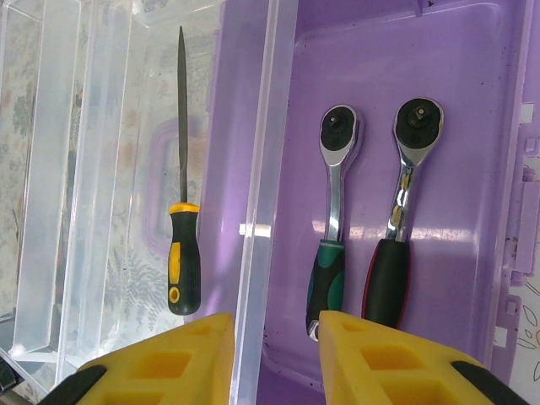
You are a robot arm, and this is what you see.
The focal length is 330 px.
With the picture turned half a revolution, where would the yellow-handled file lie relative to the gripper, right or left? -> Right.
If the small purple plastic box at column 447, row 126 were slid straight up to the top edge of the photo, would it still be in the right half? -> Yes.
